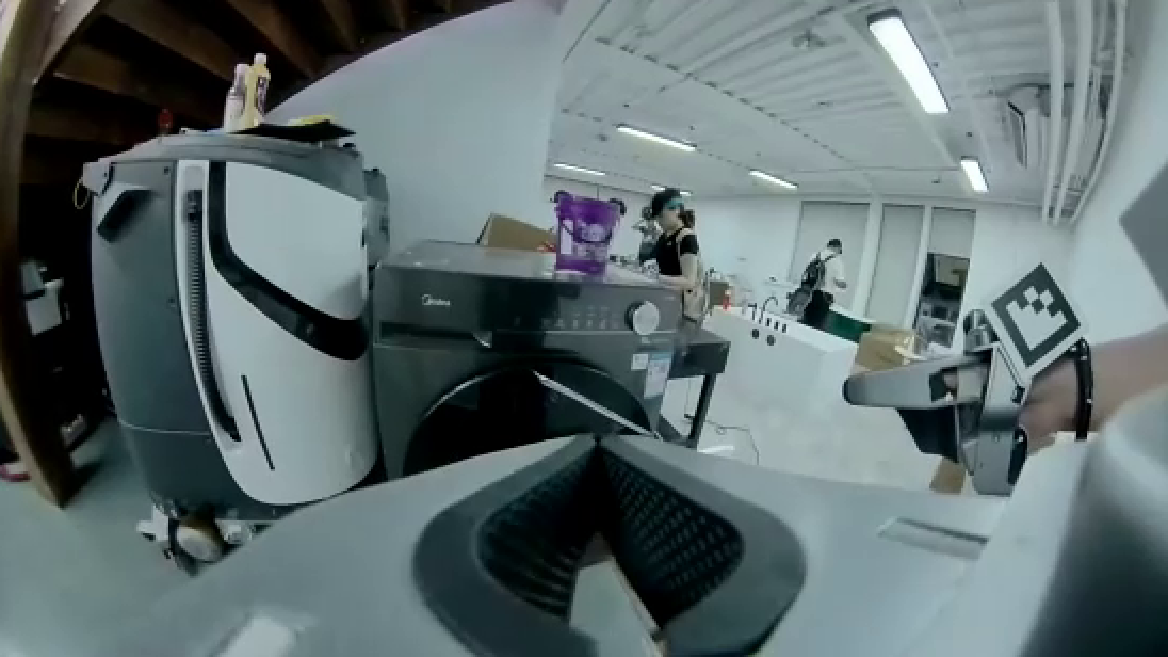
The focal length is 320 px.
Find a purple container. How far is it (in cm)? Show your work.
Location: (587, 222)
Endpoints: (559, 231), (609, 239)
Size in the image = √((609 - 559)² + (239 - 231)²) = 51 px
Actual size ≈ 12.5 cm
Distance from the camera = focal length · actual size / size in the image = 320 · 12.5 / 51 = 78.4 cm
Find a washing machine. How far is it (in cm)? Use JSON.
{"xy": [497, 348], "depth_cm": 53.4}
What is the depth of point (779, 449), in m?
1.891
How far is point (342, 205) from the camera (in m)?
0.586
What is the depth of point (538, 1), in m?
1.662
